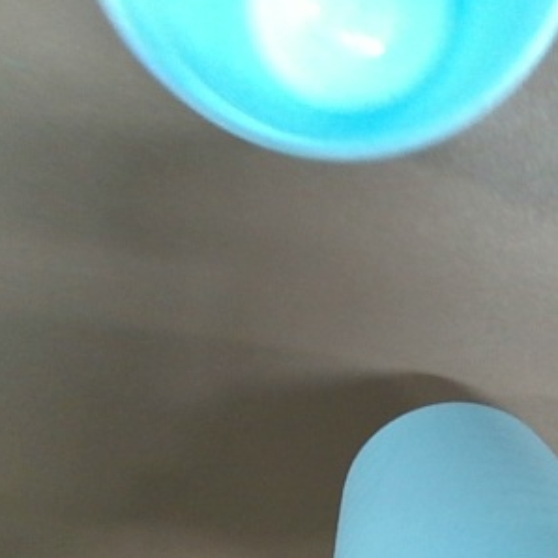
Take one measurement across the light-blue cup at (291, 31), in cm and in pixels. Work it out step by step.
Real span ≈ 9.2 cm
Edge pixels: (120, 31), (557, 31)
Span in pixels = 557 - 120 = 437 px
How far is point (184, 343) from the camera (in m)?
0.208
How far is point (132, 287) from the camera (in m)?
0.203
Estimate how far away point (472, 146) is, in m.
0.195
